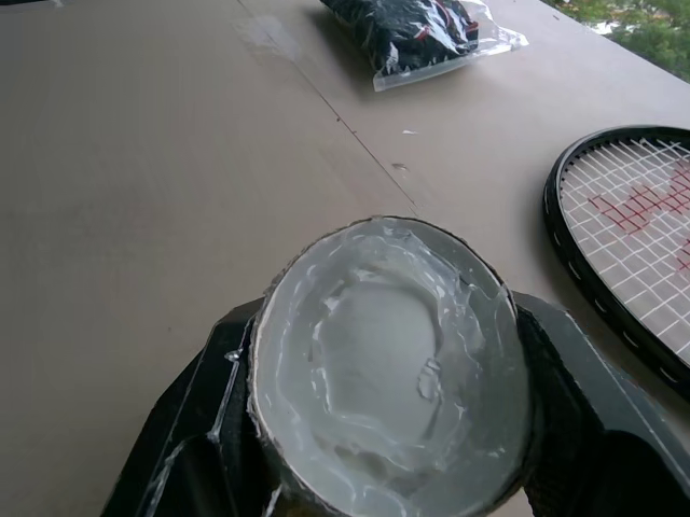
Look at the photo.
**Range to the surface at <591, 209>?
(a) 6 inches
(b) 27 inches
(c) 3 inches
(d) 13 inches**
d

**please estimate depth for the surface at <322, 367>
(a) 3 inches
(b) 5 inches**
a

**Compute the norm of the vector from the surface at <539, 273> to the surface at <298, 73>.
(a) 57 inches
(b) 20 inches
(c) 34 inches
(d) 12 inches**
d

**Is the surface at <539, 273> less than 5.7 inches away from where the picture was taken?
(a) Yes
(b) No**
b

